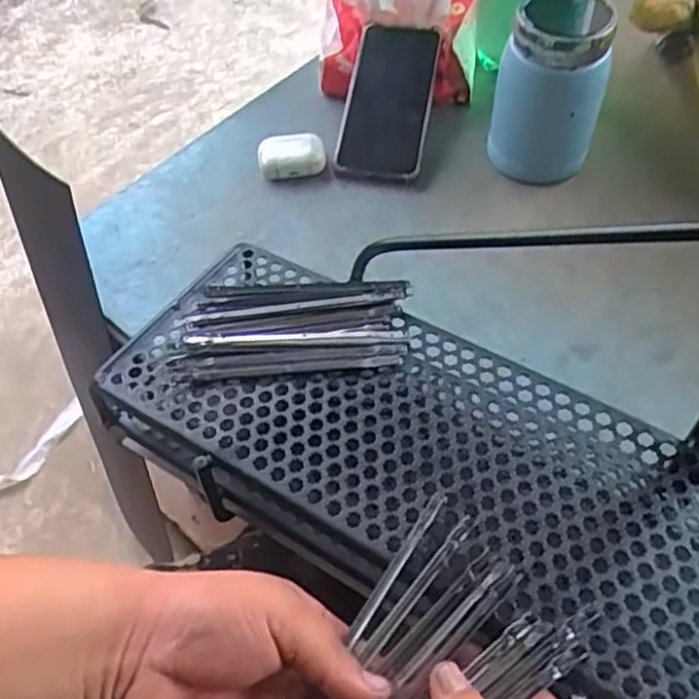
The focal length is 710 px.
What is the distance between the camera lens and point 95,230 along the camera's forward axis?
0.601 metres

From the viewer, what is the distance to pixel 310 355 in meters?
0.417

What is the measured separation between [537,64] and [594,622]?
0.421 m

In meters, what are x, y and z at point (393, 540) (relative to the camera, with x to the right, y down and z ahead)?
(0.022, 0.095, 0.351)

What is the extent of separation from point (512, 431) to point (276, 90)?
0.464 metres

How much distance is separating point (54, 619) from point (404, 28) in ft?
1.970

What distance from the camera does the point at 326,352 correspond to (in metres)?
0.418

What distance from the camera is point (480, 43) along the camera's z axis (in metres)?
0.704

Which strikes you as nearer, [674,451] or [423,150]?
[674,451]

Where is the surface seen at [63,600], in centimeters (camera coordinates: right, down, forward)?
(-12.2, 10.7, 30.2)

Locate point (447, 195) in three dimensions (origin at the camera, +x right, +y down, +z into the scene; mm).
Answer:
(86, -135, 619)

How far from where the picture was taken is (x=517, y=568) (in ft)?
1.106

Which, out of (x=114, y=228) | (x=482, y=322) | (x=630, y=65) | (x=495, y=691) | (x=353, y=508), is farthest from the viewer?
(x=630, y=65)

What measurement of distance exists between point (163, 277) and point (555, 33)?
36.1 centimetres

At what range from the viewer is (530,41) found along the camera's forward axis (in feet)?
1.791

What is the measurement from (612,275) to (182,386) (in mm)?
345

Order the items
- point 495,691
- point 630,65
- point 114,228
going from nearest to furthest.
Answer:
point 495,691 < point 114,228 < point 630,65

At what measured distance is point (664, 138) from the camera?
68.5 centimetres

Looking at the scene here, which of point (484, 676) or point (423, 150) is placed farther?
point (423, 150)

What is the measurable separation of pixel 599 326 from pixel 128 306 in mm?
364

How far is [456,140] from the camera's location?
25.66 inches

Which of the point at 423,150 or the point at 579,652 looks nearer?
the point at 579,652

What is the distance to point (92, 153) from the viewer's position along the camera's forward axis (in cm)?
134.4
